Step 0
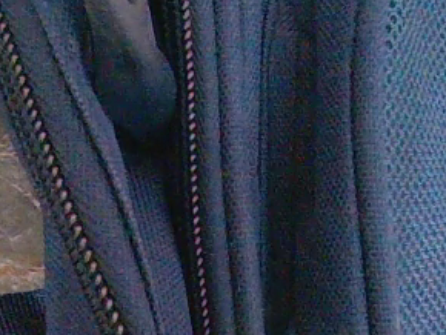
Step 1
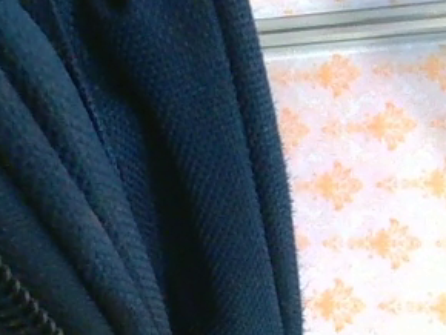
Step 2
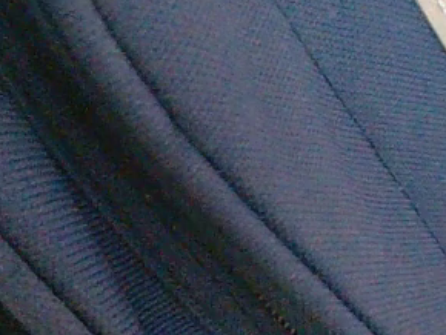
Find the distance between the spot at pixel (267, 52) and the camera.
Roughly 3.3 inches.
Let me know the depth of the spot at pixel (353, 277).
Roughly 3.5 inches.
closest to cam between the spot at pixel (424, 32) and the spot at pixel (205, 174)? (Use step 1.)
The spot at pixel (205, 174).
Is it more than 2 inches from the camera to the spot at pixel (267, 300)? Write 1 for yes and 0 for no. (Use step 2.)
1
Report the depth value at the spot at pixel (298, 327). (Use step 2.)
Roughly 3.5 inches.
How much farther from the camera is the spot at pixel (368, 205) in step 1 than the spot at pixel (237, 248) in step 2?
24.9 inches.
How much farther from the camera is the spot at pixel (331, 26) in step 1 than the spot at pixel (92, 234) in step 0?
27.6 inches.
